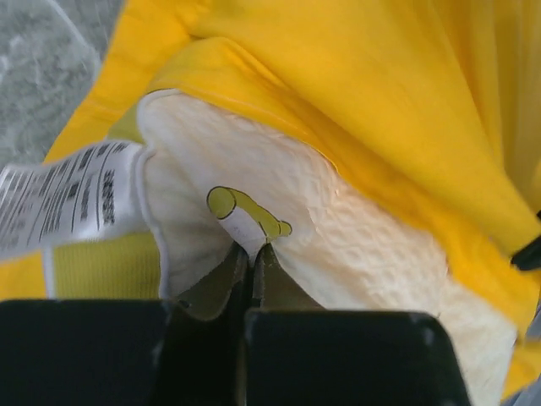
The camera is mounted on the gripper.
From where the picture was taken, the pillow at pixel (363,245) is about 18 cm away.
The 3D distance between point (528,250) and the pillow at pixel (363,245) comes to 7 cm.
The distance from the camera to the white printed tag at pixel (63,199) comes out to 14 cm.
